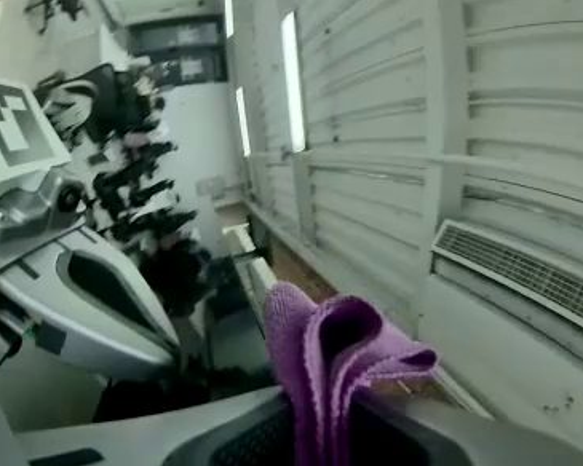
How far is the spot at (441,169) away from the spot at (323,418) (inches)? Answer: Roughly 47.7 inches
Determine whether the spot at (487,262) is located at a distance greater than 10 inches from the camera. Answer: Yep
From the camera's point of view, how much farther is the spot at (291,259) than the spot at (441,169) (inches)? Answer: Roughly 69.8 inches
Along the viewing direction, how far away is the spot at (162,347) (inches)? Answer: Roughly 4.5 inches
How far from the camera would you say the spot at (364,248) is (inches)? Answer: Roughly 83.9 inches
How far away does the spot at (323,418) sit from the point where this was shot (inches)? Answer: Roughly 2.7 inches
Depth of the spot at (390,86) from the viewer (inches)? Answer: Roughly 56.2 inches
